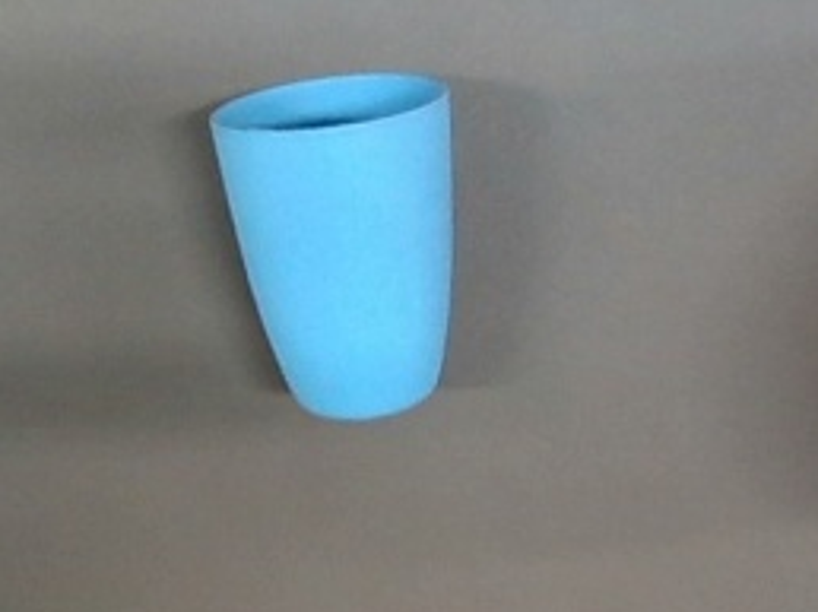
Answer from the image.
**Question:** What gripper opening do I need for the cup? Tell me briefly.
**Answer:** About 0.071 m, judging by the image.

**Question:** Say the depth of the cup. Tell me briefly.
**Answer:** Roughly 0.387 m from the viewpoint.

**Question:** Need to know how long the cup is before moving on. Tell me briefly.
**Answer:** 0.120 m or so.

